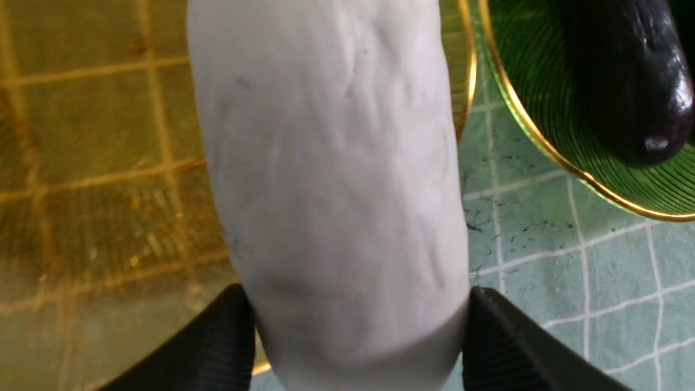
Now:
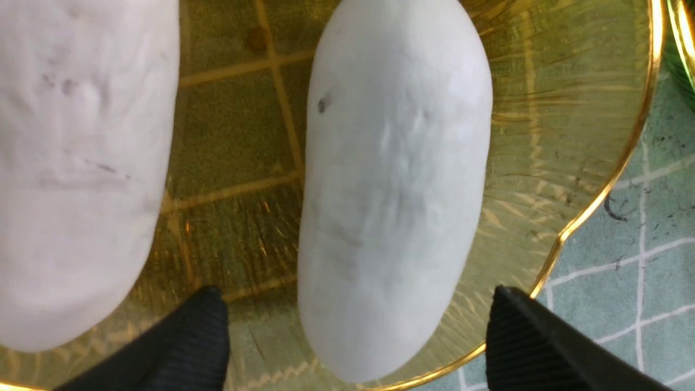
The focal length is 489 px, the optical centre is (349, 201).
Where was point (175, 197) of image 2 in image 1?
[42, 183]
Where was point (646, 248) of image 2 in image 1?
[504, 260]
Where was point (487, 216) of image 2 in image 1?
hidden
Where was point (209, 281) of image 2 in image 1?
[75, 264]
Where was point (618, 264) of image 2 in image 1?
[477, 273]
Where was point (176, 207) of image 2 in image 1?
[42, 192]
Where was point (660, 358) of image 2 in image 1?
hidden
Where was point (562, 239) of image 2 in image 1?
hidden
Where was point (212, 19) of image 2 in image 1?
[91, 25]
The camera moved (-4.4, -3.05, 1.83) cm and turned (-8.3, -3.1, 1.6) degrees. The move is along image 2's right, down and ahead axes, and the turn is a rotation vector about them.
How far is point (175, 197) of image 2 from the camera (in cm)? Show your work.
In image 1: (42, 183)
Lens distortion: small
Corrected for the turn = (42, 183) rotated by (8.3, 3.1, -1.6) degrees = (72, 121)
Parallax in x = 72 - 175 = -103 px
Pixels from centre = 72 - 349 = -277 px
Depth = (focal length * move right - pixels from centre * move ahead) / parallax = (489 * (-4.4) - (-277) * 1.83) / (-103) = (-2151.6 - (-506.91)) / (-103) = -1644.69 / (-103) = 16.0 cm
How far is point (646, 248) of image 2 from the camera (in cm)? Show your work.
In image 1: (504, 260)
Lens distortion: small
Corrected for the turn = (504, 260) rotated by (8.3, 3.1, -1.6) degrees = (533, 185)
Parallax in x = 533 - 646 = -113 px
Pixels from centre = 533 - 349 = 184 px
Depth = (focal length * move right - pixels from centre * move ahead) / parallax = (489 * (-4.4) - 184 * 1.83) / (-113) = (-2151.6 - 336.72) / (-113) = -2488.32 / (-113) = 22.0 cm
